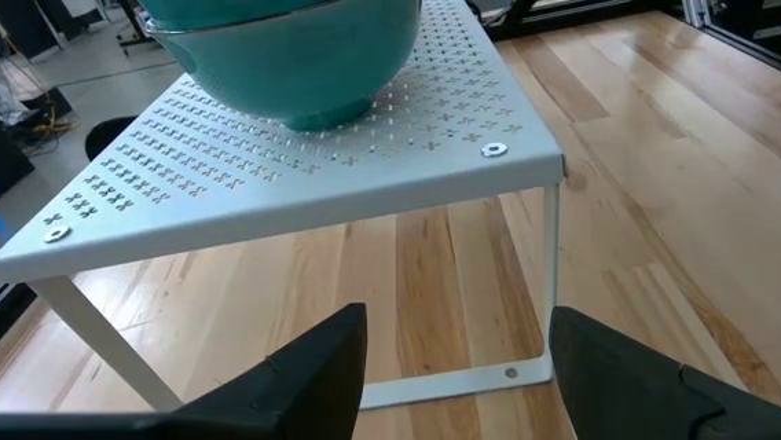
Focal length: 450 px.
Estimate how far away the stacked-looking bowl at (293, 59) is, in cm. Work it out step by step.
Real size: about 8.3 cm
Edges: (182, 65), (402, 65)
Apparent size = 402 - 182 = 220 px
Depth = focal length * real size / apparent size = 450 * 8.3 / 220 = 17.0 cm
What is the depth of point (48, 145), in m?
3.229
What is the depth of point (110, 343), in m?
0.203
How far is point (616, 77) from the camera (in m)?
0.511
